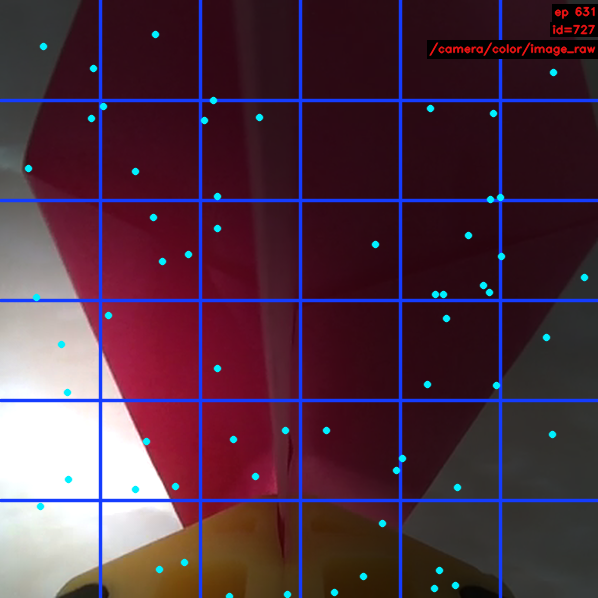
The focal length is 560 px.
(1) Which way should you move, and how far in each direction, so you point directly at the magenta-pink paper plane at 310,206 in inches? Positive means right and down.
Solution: +0.2, -1.7
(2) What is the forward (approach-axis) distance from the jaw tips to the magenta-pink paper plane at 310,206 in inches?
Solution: 1.5
